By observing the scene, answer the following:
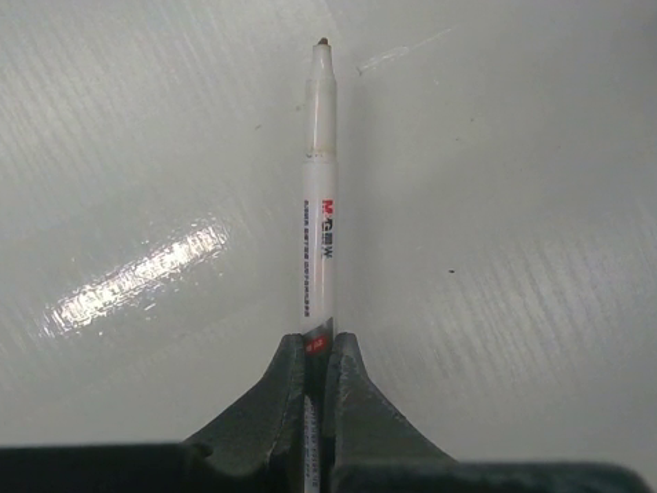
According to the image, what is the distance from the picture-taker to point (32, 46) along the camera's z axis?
0.522ft

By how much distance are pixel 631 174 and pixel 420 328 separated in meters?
0.083

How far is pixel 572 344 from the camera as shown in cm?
17.0

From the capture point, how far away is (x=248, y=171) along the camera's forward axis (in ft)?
0.536

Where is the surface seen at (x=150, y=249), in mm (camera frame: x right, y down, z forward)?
(-54, 1, 165)

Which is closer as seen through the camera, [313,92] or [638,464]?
[313,92]

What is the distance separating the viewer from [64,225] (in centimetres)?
16.4

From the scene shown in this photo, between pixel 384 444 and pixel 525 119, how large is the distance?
122 millimetres

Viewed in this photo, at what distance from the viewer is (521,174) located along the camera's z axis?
16.5cm

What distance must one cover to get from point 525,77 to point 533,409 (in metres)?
0.106

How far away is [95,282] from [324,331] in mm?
75

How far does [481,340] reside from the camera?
17.0 cm

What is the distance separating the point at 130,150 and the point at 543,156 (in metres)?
0.126

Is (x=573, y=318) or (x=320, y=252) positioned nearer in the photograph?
(x=320, y=252)

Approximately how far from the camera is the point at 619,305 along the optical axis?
0.169 metres

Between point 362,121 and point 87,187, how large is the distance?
85 millimetres

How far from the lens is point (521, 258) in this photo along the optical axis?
0.167 m

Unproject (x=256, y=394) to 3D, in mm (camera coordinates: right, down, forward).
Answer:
(-13, 27, 98)

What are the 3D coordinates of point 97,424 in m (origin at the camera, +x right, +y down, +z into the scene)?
(-0.073, 0.056, 0.170)

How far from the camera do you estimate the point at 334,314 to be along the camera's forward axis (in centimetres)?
14.3

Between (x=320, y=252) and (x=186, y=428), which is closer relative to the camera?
(x=320, y=252)
